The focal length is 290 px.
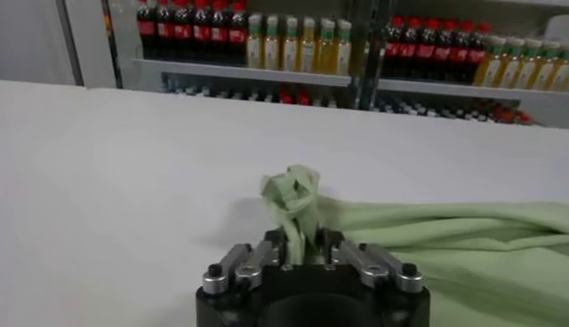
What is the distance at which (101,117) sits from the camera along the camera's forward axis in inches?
16.69

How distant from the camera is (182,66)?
1181 mm

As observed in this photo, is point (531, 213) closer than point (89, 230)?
No

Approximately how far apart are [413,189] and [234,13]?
42.71 inches

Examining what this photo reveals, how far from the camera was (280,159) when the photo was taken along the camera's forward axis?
1.178 ft

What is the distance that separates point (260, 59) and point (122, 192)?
1.033 meters

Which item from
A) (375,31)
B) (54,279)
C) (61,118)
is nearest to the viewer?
(54,279)

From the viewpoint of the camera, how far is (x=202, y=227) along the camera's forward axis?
0.246 metres

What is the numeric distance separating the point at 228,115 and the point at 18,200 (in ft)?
0.921

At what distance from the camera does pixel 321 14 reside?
139.5 centimetres

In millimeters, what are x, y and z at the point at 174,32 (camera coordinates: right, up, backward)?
(-435, 537, -1153)

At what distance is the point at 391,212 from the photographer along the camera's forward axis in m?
0.274

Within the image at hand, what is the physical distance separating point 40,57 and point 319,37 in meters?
1.770

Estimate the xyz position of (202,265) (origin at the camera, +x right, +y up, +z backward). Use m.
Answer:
(-0.060, -0.070, -0.212)

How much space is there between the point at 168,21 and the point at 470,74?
1.258 meters

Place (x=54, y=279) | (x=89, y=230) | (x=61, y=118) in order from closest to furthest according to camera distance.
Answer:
(x=54, y=279), (x=89, y=230), (x=61, y=118)

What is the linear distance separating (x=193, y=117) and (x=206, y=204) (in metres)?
0.222

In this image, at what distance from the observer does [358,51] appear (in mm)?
1134

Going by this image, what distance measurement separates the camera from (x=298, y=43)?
1181 millimetres

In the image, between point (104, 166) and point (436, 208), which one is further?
point (104, 166)

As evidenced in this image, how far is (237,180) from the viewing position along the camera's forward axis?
31.1 centimetres

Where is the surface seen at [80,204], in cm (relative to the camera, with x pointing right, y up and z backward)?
(-18.1, -3.2, -25.8)
